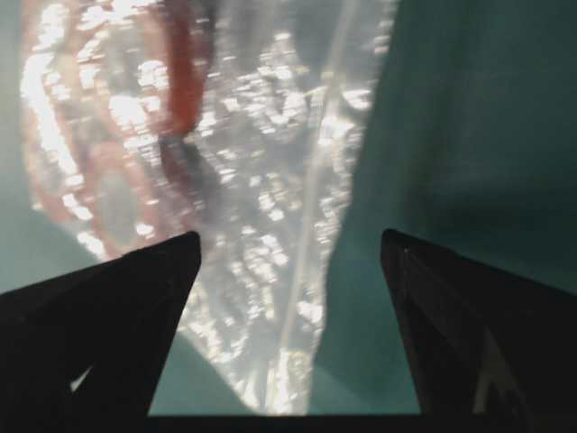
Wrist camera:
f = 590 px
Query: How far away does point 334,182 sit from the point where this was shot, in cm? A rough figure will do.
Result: 18 cm.
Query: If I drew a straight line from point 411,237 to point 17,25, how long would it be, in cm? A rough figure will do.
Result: 27 cm.
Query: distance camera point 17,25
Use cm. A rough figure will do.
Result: 32 cm.
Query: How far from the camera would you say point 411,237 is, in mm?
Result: 141 mm.
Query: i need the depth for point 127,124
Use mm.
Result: 231 mm.
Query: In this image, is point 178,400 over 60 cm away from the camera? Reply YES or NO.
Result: NO.
